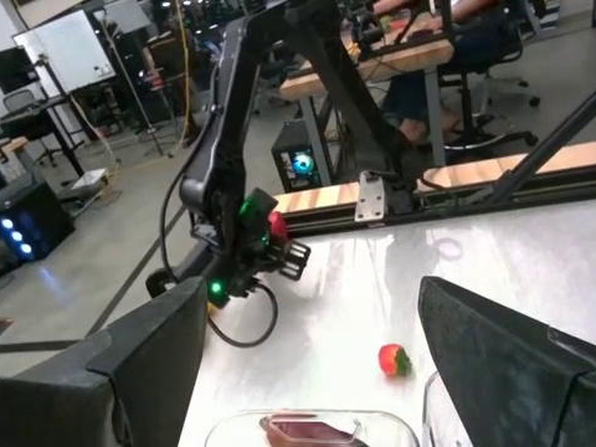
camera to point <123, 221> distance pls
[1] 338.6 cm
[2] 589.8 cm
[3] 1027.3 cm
1
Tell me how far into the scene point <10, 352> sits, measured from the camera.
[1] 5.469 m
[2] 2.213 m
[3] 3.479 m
2
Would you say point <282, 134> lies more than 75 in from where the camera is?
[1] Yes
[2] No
1
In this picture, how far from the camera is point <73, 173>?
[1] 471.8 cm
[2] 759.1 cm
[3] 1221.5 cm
1
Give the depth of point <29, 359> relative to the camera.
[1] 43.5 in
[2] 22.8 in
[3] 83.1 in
3
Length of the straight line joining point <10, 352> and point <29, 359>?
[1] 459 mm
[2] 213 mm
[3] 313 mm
2
